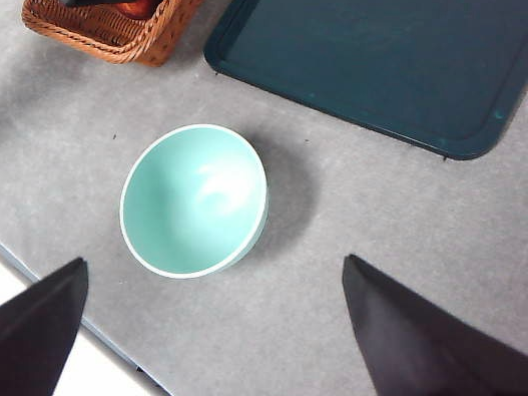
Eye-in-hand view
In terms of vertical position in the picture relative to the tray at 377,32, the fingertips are further down.
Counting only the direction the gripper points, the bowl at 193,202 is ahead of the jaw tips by 25 centimeters.
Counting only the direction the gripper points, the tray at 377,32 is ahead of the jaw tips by 29 centimeters.
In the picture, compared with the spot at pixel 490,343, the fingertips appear higher.
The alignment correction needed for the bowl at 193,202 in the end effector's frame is 2 centimeters to the left and 10 centimeters down.
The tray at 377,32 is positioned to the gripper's right.
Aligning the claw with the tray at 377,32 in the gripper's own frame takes 14 centimeters to the right and 4 centimeters up.
